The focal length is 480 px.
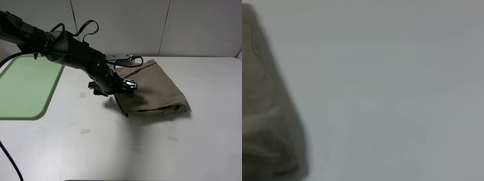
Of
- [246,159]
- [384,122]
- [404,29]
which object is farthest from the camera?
[404,29]

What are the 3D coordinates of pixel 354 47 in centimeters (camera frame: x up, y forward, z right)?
(5.1, 57.1, -1.0)

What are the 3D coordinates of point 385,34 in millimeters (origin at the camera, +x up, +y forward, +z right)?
(67, 588, 26)

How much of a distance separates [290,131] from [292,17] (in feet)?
0.691

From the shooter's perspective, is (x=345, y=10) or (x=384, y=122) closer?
(x=384, y=122)

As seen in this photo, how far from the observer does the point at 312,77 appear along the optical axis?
0.534m

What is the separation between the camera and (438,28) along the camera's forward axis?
1.958 feet

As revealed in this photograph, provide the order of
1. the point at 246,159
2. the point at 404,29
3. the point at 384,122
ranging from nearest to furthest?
the point at 246,159 < the point at 384,122 < the point at 404,29

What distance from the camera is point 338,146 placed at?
18.33 inches

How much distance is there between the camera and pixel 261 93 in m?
0.457

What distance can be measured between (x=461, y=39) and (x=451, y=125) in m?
0.135

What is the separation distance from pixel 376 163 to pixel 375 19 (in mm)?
222

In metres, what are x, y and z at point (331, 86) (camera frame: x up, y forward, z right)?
(0.005, 0.525, -0.034)

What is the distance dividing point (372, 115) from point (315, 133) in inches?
2.44

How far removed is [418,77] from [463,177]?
13.5 cm

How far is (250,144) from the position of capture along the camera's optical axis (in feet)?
1.292

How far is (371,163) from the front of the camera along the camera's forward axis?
45.1 centimetres

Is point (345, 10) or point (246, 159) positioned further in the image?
point (345, 10)

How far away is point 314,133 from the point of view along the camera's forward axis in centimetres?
47.7

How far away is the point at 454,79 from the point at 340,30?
0.498ft

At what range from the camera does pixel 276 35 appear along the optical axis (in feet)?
1.921

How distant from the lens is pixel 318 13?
2.023 feet

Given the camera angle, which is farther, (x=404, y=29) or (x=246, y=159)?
(x=404, y=29)
